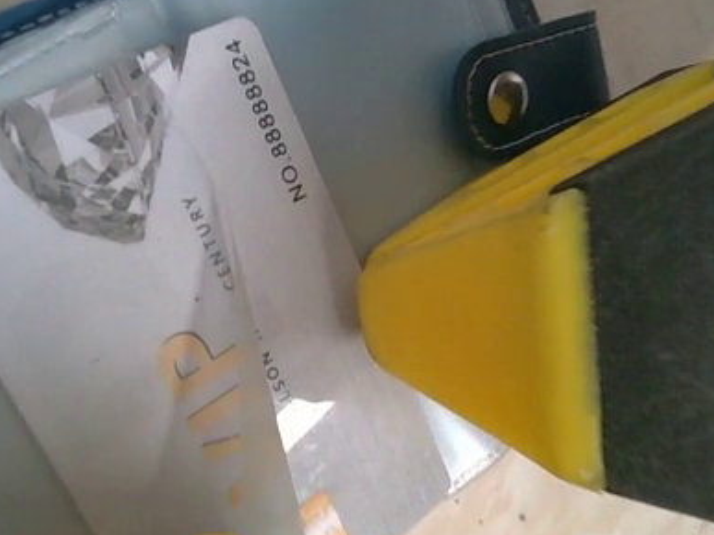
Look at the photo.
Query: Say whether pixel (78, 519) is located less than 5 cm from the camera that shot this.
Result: No
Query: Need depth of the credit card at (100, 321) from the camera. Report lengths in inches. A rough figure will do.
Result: About 4 in
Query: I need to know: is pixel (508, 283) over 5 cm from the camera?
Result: Yes
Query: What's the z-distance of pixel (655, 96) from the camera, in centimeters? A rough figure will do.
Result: About 12 cm
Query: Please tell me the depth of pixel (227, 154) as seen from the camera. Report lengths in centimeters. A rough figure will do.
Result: About 11 cm
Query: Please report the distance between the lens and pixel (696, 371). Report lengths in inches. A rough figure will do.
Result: About 3 in
